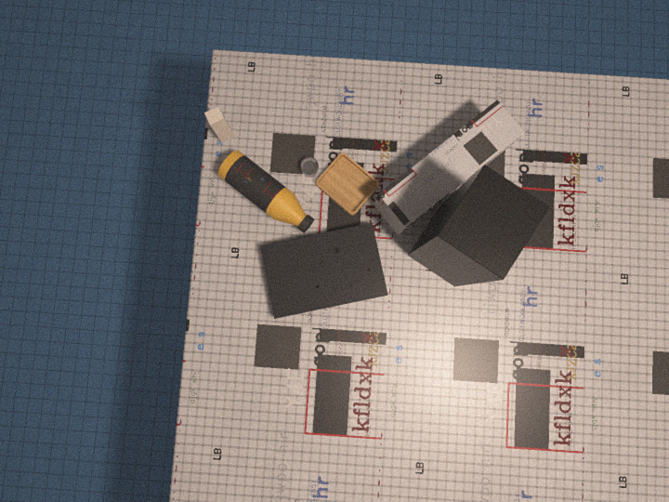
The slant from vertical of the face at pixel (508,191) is 90 degrees.
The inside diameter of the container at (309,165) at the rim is 2.8 cm.
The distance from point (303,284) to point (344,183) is 19.3 cm.
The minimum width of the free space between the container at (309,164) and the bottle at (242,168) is 4.1 cm.
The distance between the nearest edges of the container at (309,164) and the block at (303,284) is 10.5 cm.
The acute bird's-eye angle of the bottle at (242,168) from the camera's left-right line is 38 degrees.
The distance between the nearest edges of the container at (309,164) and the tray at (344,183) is 0.9 cm.
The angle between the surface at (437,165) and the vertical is 90 degrees.
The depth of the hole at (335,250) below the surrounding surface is 0.7 cm.
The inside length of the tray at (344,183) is 8.2 cm.
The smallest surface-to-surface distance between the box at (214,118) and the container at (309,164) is 13.0 cm.
